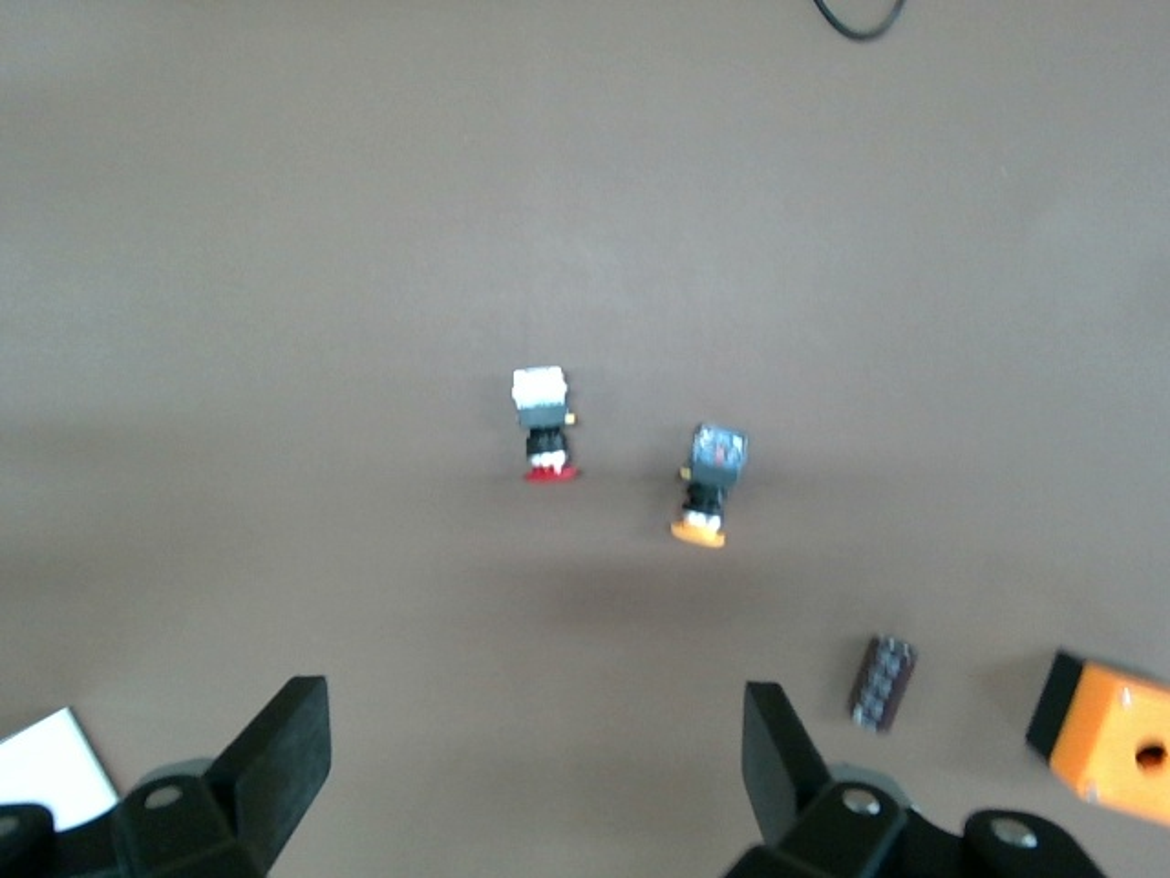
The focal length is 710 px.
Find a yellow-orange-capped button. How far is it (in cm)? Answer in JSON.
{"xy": [708, 485], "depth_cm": 48.9}
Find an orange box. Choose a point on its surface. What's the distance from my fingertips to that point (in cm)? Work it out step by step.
Where the fingertips would meet: pixel (543, 699), depth ≈ 16.4 cm
Orange box: pixel (1110, 734), depth ≈ 45.6 cm
Ahead = object depth - fingertip depth = 45.6 - 16.4 = 29.2 cm
Right of the fingertips ≈ 34.9 cm
Down from the fingertips ≈ 13.0 cm
Straight-line distance = √(ahead² + right² + down²) = √(29.2² + 34.9² + 13.0²) = 47.3 cm
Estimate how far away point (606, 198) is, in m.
0.495
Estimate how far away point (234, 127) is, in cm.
50.5
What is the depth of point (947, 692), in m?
0.518
